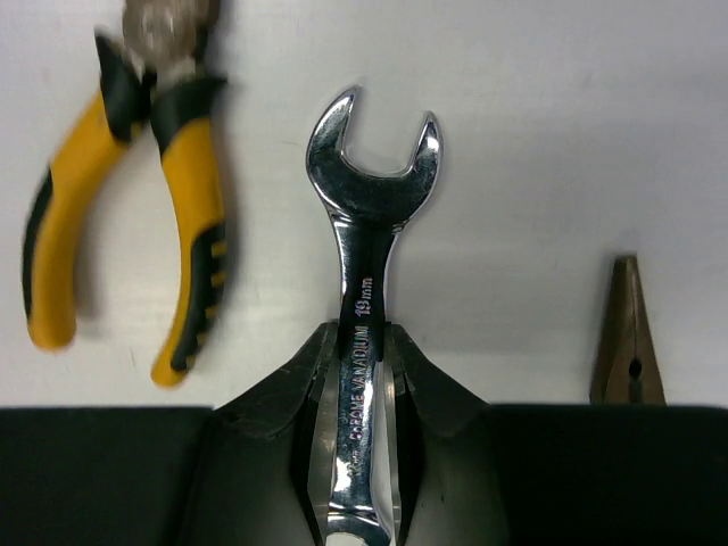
1. From the camera's perspective, is 'to the left of the polished chrome wrench @ (370,207)' a wrong description of where the yellow pliers @ (132,99) is?
No.
2. If the yellow pliers @ (132,99) is dragged toward the polished chrome wrench @ (370,207), which side of the yellow pliers @ (132,99) leads, left or right?
Right.
3. Zoomed in at the top of this image and scrolling down, which of the yellow pliers @ (132,99) or the polished chrome wrench @ (370,207) comes into view first?
The yellow pliers.
